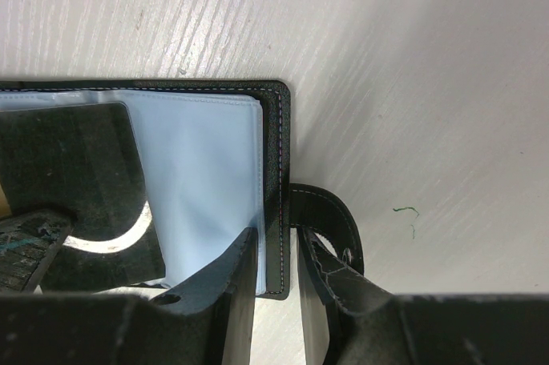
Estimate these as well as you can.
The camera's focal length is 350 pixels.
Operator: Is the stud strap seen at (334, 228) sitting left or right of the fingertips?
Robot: right
